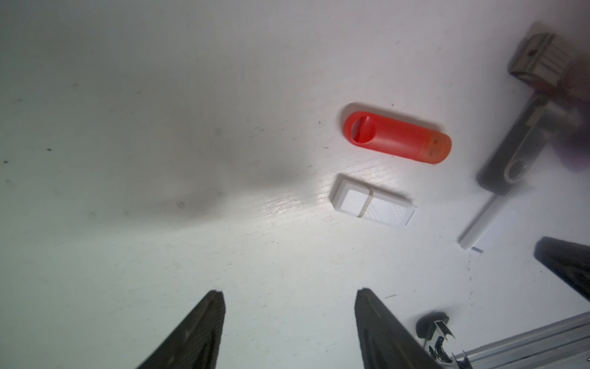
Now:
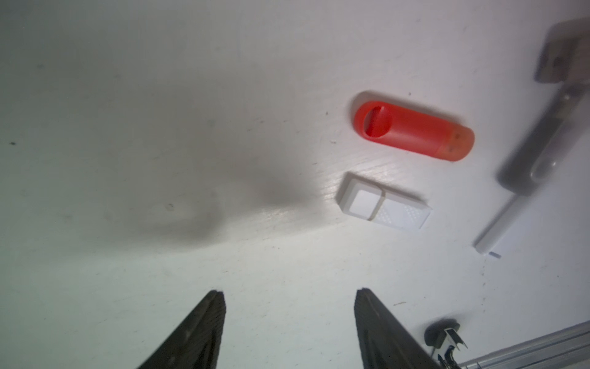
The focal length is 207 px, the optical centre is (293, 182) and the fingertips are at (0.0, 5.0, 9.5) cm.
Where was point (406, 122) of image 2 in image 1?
[389, 130]
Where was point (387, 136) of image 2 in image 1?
[372, 142]
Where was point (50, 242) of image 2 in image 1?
[74, 236]
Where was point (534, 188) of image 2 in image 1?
[510, 188]
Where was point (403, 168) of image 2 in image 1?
[389, 171]
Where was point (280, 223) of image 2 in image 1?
[279, 220]
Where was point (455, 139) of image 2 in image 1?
[433, 144]
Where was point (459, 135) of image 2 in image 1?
[437, 141]
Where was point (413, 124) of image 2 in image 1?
[395, 131]
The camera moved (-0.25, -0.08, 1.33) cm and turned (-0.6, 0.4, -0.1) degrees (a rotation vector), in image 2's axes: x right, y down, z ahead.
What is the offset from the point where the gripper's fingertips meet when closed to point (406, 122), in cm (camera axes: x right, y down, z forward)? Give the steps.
Match in image 1: (389, 130)
Lens distortion: small
Without the rotation = (389, 130) rotated by (0.6, -0.4, 0.1) degrees = (388, 128)
Parallax in x = 388 - 406 = -18 px
Pixels from centre = 388 - 293 = 95 px
Depth = (focal length * move right - pixels from centre * move ahead) / parallax = (207 * (-0.25) - 95 * 1.33) / (-18) = (-51.75 - 126.35) / (-18) = -178.1 / (-18) = 9.9 cm
Right of the camera ≈ 5.4 cm
Down from the camera ≈ -2.7 cm
From the fingertips = (right, down, depth) - fingertips = (5.4, -2.7, 9.9) - (0.0, 5.0, 9.5) = (5.4, -7.7, 0.4) cm
Would the fingertips close on that exact spot? no
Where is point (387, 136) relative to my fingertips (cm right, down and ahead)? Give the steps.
Match in image 1: (372, 142)
Lens distortion: small
Without the rotation = (372, 142) rotated by (0.6, -0.4, 0.1) degrees = (371, 140)
Parallax in x = 371 - 387 = -16 px
Pixels from centre = 371 - 293 = 78 px
Depth = (focal length * move right - pixels from centre * move ahead) / parallax = (207 * (-0.25) - 78 * 1.33) / (-16) = (-51.75 - 103.74) / (-16) = -155.49 / (-16) = 9.7 cm
Right of the camera ≈ 4.4 cm
Down from the camera ≈ -2.0 cm
From the fingertips = (right, down, depth) - fingertips = (4.4, -2.0, 9.7) - (0.0, 5.0, 9.5) = (4.4, -7.0, 0.2) cm
Would the fingertips close on that exact spot? no
